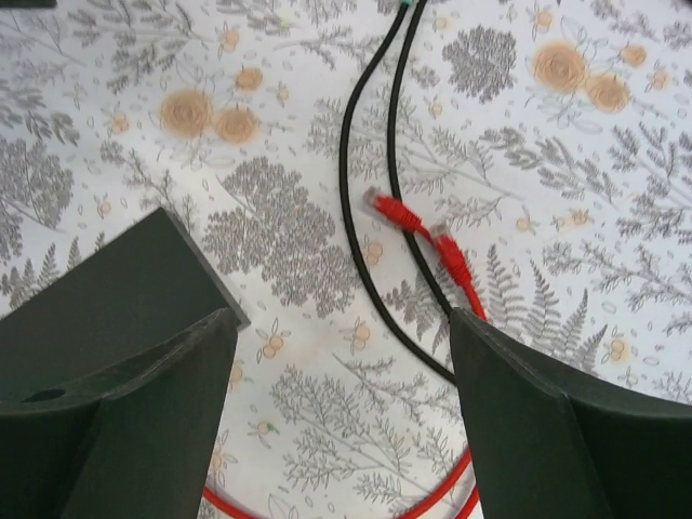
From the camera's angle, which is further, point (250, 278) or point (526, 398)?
point (250, 278)

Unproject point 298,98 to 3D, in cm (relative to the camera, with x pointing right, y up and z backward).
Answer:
(-3.6, 12.6, -32.4)

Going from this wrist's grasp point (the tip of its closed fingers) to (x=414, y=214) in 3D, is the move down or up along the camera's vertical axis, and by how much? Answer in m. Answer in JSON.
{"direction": "up", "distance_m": 0.053}

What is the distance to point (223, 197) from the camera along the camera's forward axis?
0.314 metres

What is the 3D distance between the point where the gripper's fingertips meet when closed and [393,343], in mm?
156

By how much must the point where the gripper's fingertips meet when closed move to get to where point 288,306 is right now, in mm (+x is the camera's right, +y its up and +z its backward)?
(-40, -11, -153)

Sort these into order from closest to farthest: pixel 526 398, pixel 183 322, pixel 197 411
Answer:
pixel 526 398, pixel 197 411, pixel 183 322

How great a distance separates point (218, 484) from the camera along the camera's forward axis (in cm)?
28.7

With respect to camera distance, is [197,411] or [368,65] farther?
[368,65]

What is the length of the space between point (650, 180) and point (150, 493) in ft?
1.190

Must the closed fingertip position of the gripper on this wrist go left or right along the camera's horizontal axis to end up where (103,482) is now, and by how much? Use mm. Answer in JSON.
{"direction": "left", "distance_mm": 39}

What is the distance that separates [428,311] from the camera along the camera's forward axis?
0.982 feet

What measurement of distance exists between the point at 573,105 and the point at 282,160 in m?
0.224

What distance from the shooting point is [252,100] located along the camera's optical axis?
32.4cm

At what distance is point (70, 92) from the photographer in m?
0.329

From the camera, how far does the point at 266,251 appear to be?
0.308 meters

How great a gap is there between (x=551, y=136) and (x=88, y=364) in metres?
0.363

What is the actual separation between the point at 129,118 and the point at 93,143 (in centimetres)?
3.3

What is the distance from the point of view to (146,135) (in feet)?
1.057

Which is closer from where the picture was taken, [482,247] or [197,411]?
[197,411]

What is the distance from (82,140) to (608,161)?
0.397 meters

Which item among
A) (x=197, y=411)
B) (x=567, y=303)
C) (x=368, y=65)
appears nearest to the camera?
(x=197, y=411)

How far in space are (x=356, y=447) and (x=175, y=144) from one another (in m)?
0.257

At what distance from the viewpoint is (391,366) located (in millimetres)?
295

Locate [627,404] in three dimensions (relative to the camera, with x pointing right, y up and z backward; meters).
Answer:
(0.046, -0.023, -0.069)

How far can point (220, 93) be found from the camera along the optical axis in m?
0.326

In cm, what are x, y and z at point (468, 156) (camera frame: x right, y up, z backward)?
(9.1, 8.0, -31.4)
